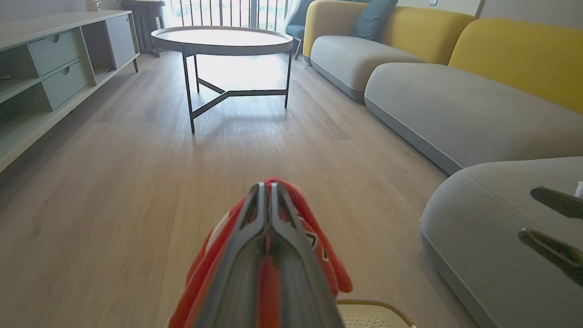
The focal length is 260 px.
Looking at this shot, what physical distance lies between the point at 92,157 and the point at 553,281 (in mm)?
1592

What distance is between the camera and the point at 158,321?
0.61 m

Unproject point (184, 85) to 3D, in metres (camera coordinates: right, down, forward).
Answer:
(-0.878, -0.640, 2.007)

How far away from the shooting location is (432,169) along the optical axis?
1.26m

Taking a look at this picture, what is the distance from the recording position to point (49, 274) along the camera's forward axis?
67.8 centimetres

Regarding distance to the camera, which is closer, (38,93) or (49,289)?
(49,289)

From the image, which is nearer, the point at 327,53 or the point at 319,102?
the point at 319,102

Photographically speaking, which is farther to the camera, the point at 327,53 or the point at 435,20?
the point at 327,53

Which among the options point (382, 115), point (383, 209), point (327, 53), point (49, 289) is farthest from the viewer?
point (327, 53)

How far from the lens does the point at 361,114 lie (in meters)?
1.76

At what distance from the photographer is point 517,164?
2.172 feet

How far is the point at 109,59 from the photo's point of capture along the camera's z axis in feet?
5.35

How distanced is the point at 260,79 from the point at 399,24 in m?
1.30

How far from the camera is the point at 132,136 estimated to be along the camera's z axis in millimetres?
1318

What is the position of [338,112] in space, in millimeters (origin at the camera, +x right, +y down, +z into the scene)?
(322, -355, 1771)

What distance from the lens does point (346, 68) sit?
77.95 inches

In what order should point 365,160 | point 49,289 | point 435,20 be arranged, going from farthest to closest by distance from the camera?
point 435,20
point 365,160
point 49,289

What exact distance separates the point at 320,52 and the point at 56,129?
2.15 metres

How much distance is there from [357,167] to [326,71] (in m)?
1.38

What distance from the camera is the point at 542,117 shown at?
98.0 centimetres

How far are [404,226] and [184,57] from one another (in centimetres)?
120.8

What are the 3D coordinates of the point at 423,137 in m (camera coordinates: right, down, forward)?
(0.650, -0.133, 1.289)

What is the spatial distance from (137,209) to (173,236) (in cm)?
20.7
